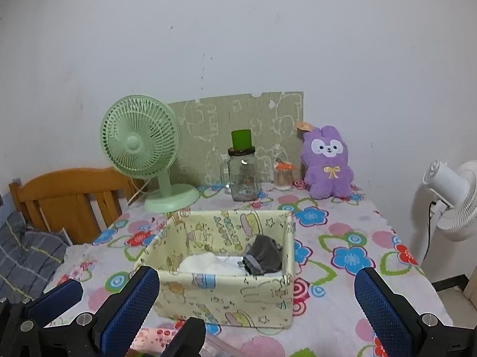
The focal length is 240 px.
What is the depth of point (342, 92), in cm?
62.7
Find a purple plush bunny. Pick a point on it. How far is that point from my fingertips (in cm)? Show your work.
Where the fingertips would meet: pixel (258, 266), depth ≈ 12.9 cm
Purple plush bunny: pixel (329, 163), depth ≈ 59.9 cm
Forward = object depth - fingertip depth = 59.9 - 12.9 = 47.0 cm
Right of the fingertips ≈ 19.2 cm
Down from the fingertips ≈ -13.7 cm
Total distance = √(forward² + right² + down²) = √(47.0² + 19.2² + (-13.7)²) = 52.6 cm
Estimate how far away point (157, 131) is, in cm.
48.7
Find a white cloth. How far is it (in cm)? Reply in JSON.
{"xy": [204, 264], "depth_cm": 35.8}
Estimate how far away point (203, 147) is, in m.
0.722
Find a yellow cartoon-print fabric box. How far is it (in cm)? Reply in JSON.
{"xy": [227, 302], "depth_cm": 25.4}
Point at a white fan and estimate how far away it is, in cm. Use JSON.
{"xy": [457, 199], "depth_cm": 54.7}
